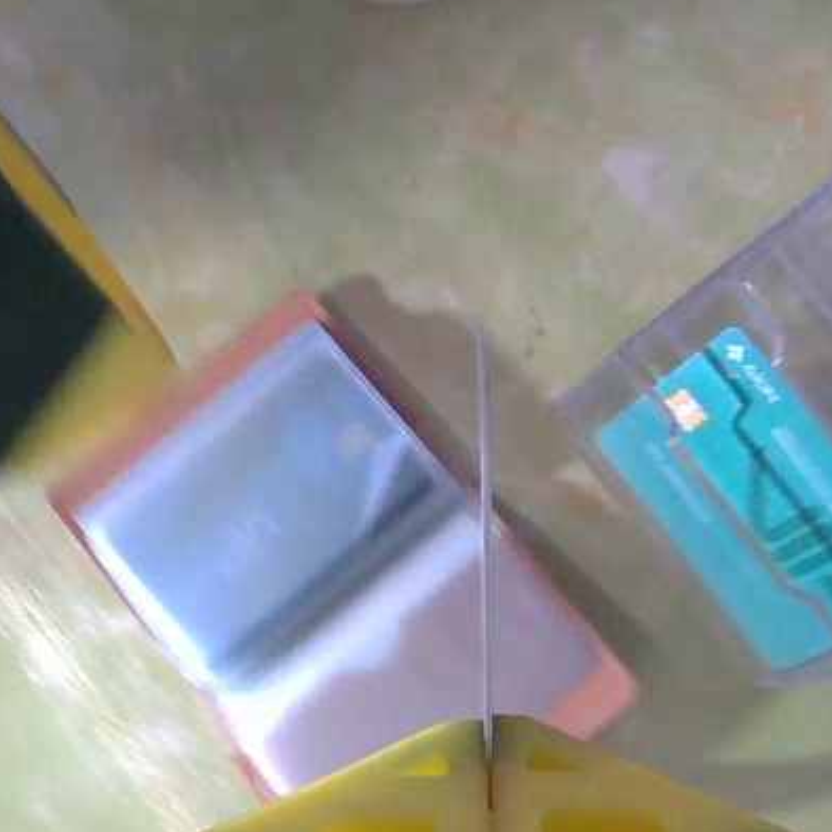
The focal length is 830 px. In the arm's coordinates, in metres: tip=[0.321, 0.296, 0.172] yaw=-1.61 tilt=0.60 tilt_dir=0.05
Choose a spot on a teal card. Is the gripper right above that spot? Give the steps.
Teal card: pixel (792, 541)
Going straight down, the gripper lands at: (515, 649)
Offset right in the picture ~ 0.075 m
Offset up in the picture ~ 0.027 m
Picture right, in the arm's axes = (cos(yaw), sin(yaw)) = (cos(-1.61), sin(-1.61)) = (-0.039, -0.999)
Picture up, in the arm's axes = (-sin(yaw), cos(yaw)) = (0.999, -0.039)
Move = offset right * picture right + offset up * picture up = 0.075 * (-0.039, -0.999) + 0.027 * (0.999, -0.039) = (0.024, -0.076) m
New position = tip + move = (0.321, 0.296) + (0.024, -0.076) = (0.345, 0.220) m
Distance to move = sqrt(0.024**2 + (-0.076)**2) = 0.080 m
Lined up (within 0.02 m)? 0.080 >= 0.02, so no
